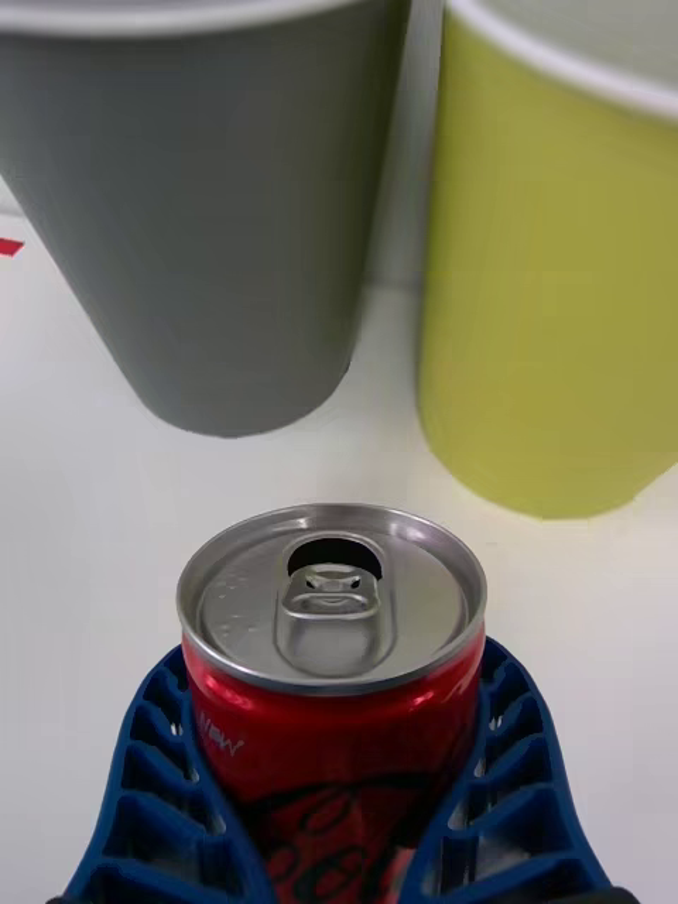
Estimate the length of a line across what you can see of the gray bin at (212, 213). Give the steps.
True span ≈ 15.3 cm
Opposite edges: (27, 218), (372, 218)
Span in pixels = 372 − 27 = 345 px
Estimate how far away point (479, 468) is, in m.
0.307
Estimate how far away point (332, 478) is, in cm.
32.9
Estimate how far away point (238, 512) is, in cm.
31.7
